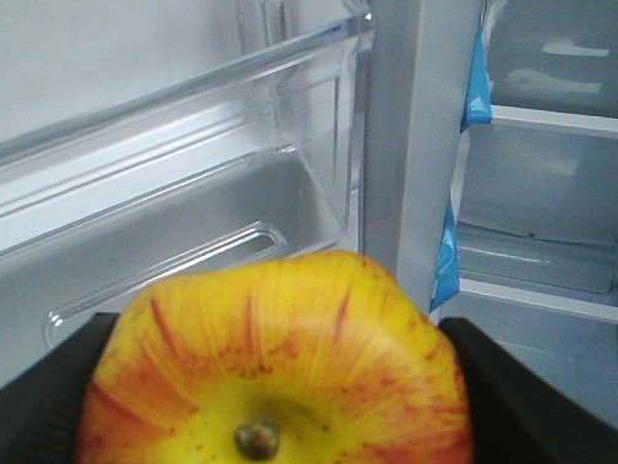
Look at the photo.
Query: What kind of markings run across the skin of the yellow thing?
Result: Reddish streaks
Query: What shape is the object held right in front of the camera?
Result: Roughly round
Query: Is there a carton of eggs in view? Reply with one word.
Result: No
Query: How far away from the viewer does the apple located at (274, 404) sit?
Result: Roughly 84 millimeters
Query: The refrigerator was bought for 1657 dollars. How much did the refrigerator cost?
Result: 1657 dollars
